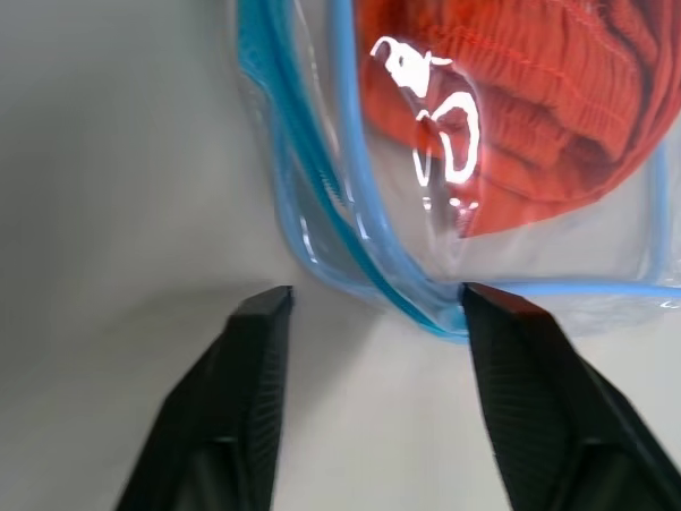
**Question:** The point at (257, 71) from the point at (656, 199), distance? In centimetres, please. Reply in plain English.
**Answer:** approx 15.5 cm

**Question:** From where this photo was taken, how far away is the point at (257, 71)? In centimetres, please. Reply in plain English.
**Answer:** Depth: 9.5 cm.

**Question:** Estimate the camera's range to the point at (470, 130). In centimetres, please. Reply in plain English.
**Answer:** The point at (470, 130) sits about 11.3 cm away.

